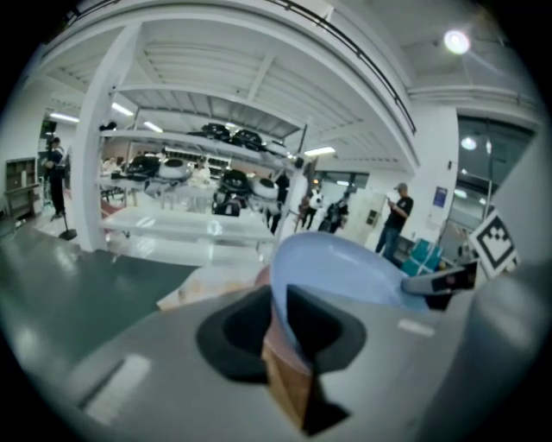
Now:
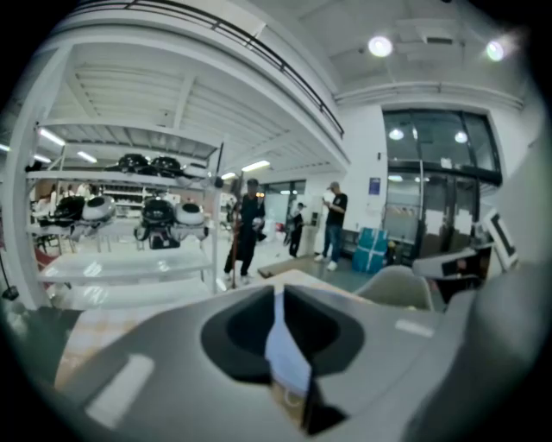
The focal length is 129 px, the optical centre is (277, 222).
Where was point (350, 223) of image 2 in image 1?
[408, 230]
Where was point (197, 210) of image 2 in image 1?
[272, 185]
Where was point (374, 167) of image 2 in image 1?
[443, 176]
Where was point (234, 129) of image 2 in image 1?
[305, 111]
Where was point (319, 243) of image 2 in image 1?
[371, 244]
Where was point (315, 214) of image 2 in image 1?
[373, 212]
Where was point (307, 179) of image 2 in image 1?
[370, 173]
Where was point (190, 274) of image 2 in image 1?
[245, 244]
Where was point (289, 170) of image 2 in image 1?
[352, 161]
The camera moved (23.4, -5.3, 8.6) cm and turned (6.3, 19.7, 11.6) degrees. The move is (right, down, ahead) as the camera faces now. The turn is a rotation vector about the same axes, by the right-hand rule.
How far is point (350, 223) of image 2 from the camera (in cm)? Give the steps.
Match in image 1: (408, 230)
Lens distortion: too large to triangulate
Depth by eye ≈ 321.8 cm
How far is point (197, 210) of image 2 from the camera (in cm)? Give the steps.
Match in image 1: (272, 185)
Lens distortion: too large to triangulate
Depth by eye ≈ 114.4 cm
